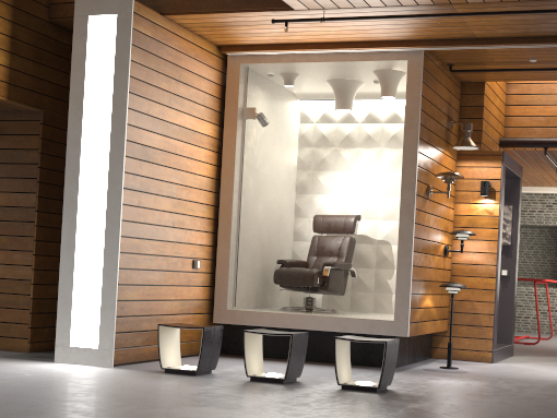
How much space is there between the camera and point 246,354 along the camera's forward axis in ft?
24.7

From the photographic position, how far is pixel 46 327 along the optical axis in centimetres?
919

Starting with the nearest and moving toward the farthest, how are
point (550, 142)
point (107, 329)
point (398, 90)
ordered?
point (107, 329) → point (398, 90) → point (550, 142)

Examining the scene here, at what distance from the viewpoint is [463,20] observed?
815 cm

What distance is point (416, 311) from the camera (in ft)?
30.1

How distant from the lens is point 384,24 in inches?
334

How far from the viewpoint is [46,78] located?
30.0ft

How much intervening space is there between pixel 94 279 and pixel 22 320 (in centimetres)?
123

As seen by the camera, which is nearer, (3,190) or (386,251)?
(3,190)

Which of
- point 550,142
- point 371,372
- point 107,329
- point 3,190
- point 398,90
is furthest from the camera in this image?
point 550,142

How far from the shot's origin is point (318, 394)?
684 centimetres

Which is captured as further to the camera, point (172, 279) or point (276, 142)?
point (276, 142)

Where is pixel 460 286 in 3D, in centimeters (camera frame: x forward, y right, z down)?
(935, 178, 76)

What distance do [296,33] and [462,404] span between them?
3958 mm

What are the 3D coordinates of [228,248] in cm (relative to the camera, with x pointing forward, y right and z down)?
(967, -49, 39)

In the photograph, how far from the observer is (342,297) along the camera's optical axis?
10922 mm

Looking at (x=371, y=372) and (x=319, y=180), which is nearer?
(x=371, y=372)

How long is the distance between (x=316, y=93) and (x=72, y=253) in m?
3.89

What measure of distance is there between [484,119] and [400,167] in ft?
3.50

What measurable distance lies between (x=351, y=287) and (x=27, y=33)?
14.4 ft

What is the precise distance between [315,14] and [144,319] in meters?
3.01

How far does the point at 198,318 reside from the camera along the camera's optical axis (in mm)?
9455

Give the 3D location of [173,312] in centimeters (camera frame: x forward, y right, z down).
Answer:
(899, -97, 96)
